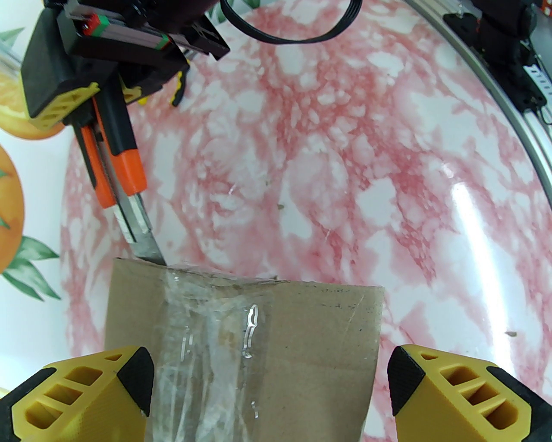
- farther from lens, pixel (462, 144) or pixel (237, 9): pixel (237, 9)
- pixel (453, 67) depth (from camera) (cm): 26.8
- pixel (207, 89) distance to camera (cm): 38.4
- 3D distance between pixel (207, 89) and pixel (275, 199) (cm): 21.3
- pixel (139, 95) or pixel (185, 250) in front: pixel (139, 95)
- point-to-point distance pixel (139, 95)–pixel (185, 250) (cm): 21.5
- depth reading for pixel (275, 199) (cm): 29.9
